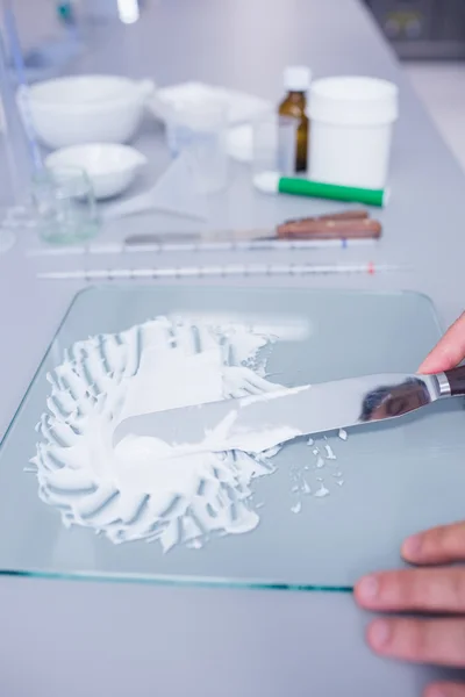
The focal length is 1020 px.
Where along the depth axis is the white jar lid at column 353, row 101, counting from the camera (centimeters)? Roughly is fine.
98
Tell me how wide the glass beaker at column 201, row 142 is. Report lengths in centimeters. Roughly is fine.
6
Looking at the picture, what's the actual width of the white plastic jar (centimeters)? Roughly is fine.
8
In this image, is the green marker pen narrower than 3.3cm? Yes or no?
Yes.
Compute the real length of the brown glass bottle. Report lengths in centimeters. Roughly is fine.
11
What would a ruler say the white jar lid at column 353, row 101 is, lengthwise (centimeters)? Roughly is fine.
9
What's your best estimate of how long the green marker pen is (centimeters)? Roughly is fine.
14
